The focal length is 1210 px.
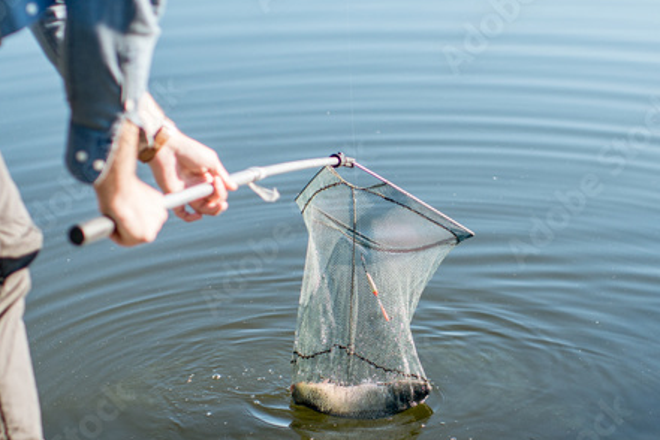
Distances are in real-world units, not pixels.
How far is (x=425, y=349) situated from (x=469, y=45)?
3816mm

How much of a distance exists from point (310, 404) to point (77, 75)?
2.60 m

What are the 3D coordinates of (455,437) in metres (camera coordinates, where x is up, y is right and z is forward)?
(-0.77, 0.45, 4.25)

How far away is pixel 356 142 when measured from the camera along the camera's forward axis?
6.87 metres

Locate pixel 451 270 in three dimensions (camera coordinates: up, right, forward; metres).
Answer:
(-0.23, 0.55, 5.41)

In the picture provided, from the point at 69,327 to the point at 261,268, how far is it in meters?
0.90

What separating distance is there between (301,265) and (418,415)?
4.33 feet

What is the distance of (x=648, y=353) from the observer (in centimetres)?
476

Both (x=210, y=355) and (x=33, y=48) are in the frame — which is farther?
(x=33, y=48)

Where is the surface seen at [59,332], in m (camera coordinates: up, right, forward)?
(-0.47, -1.11, 5.09)

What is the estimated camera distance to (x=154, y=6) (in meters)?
1.98

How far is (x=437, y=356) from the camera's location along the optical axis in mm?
4776

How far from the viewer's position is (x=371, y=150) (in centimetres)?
679

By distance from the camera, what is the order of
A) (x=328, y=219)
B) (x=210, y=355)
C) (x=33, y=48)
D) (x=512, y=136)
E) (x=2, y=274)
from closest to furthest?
(x=2, y=274) < (x=328, y=219) < (x=210, y=355) < (x=512, y=136) < (x=33, y=48)

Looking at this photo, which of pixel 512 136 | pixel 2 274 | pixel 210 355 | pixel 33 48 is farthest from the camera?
pixel 33 48

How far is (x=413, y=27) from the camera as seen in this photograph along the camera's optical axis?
8540mm

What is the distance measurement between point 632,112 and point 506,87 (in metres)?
0.86

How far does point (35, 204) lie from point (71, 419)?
2014mm

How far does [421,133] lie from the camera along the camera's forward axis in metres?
6.92

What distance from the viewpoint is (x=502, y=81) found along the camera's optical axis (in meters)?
7.62

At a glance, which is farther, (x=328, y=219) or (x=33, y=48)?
(x=33, y=48)

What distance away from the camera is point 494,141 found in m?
6.80

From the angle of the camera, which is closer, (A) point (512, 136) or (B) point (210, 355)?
(B) point (210, 355)
